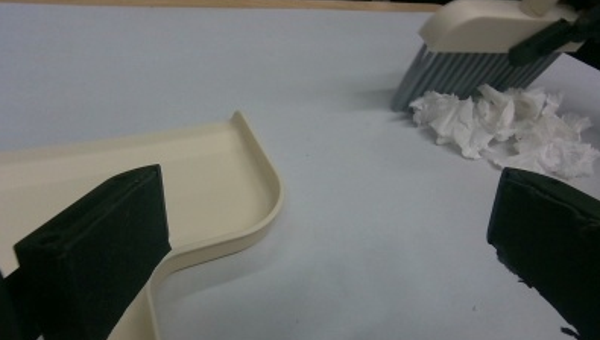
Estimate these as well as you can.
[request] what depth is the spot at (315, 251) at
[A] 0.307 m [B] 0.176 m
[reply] [B]
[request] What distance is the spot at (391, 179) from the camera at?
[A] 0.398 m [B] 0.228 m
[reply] [B]
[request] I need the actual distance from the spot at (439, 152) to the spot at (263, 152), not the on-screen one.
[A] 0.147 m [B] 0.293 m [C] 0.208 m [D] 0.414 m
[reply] [A]
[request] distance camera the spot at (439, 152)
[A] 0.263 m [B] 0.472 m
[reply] [A]
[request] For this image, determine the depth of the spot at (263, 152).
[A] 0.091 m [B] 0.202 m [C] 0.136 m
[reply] [B]
